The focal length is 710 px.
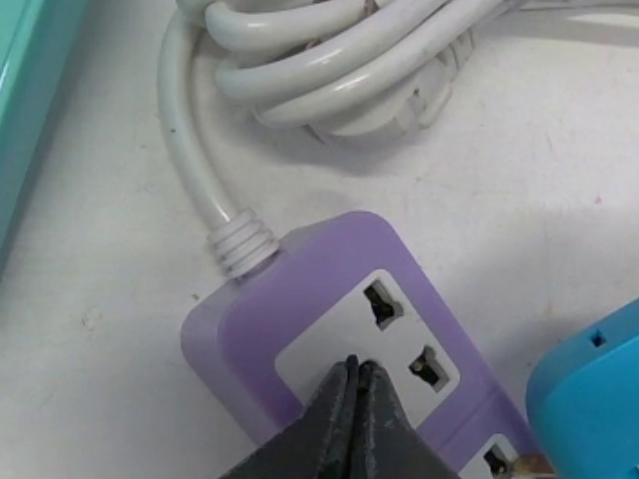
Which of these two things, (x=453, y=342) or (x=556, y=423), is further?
(x=453, y=342)

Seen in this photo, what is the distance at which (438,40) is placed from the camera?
165 mm

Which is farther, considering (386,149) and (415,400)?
(386,149)

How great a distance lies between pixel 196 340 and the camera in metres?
0.155

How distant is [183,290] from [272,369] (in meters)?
0.037

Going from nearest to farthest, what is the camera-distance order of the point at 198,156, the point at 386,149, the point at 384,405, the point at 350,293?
the point at 384,405 < the point at 350,293 < the point at 198,156 < the point at 386,149

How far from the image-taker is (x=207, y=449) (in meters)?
0.167

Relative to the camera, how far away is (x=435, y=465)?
0.289 ft

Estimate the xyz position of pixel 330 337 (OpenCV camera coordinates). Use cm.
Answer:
(0.2, 2.1, 14.9)

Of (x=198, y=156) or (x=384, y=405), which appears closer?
(x=384, y=405)

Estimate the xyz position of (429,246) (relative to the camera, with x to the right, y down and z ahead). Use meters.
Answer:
(0.031, 0.002, 0.197)

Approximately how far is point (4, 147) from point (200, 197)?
52 millimetres

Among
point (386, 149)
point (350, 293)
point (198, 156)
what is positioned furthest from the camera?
point (386, 149)

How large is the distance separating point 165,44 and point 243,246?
5.3cm

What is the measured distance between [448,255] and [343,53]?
0.226 ft

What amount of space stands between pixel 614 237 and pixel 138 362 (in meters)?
0.153

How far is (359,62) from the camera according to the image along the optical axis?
0.158 m

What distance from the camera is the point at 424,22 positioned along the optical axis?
0.542ft

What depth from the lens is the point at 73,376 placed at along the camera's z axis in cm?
15.8

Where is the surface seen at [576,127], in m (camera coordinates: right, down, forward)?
(0.082, -0.036, 0.223)

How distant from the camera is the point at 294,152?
7.29 inches

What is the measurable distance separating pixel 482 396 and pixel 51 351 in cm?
9.7

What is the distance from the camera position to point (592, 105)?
227mm
